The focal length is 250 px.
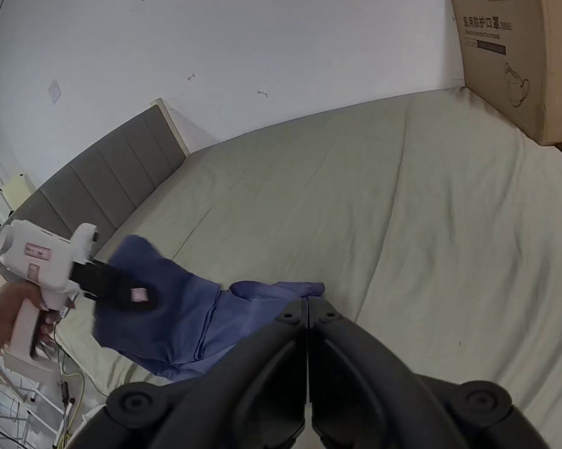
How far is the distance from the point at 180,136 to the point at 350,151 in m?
1.09

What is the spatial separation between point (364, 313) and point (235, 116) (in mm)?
1152

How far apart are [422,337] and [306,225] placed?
0.30 meters

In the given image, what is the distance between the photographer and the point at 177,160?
1.29 meters

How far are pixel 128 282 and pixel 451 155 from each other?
667mm

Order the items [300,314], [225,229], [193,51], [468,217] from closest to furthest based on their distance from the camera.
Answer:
[300,314] → [468,217] → [225,229] → [193,51]

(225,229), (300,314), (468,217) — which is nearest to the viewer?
(300,314)

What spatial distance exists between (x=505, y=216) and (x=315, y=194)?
391mm

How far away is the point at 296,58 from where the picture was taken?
903mm

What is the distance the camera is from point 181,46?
37.84 inches

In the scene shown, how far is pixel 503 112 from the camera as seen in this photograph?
50.0 centimetres

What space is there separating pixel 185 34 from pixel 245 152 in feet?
2.32

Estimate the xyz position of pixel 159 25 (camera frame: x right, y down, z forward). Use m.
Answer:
(-0.654, -0.980, 0.887)

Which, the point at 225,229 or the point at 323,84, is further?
the point at 323,84

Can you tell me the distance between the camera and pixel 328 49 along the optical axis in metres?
0.84

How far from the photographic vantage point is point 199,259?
1.758ft

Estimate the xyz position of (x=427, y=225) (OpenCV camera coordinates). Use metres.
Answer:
(0.240, 0.006, 0.362)

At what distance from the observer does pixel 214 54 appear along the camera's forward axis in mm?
964

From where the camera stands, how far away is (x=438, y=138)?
53.0 centimetres

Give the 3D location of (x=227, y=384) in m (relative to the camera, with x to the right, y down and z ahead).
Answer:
(-0.015, 0.042, 0.056)

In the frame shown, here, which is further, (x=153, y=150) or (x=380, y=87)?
(x=153, y=150)

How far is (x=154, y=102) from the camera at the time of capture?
3.876 ft

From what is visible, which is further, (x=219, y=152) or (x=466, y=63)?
(x=219, y=152)
